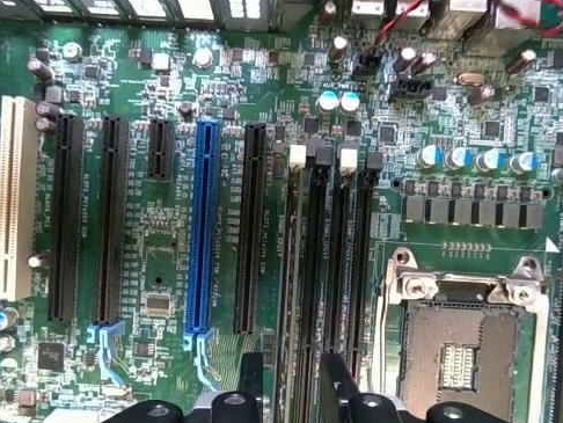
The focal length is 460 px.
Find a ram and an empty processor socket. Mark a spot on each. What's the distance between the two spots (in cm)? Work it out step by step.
Ram: pixel (290, 303), depth: about 20.1 cm
Empty processor socket: pixel (461, 349), depth: about 20.0 cm
Difference in the image plane: about 7.9 cm
Depth difference = 20.1 - 20.0 = 0.1 cm
Distance = sqrt(difference in the image plane^2 + depth difference^2) = sqrt(7.9^2 + 0.1^2) = 7.9 cm
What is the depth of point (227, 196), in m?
0.202
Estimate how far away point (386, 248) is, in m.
0.201
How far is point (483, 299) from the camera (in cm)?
20.0
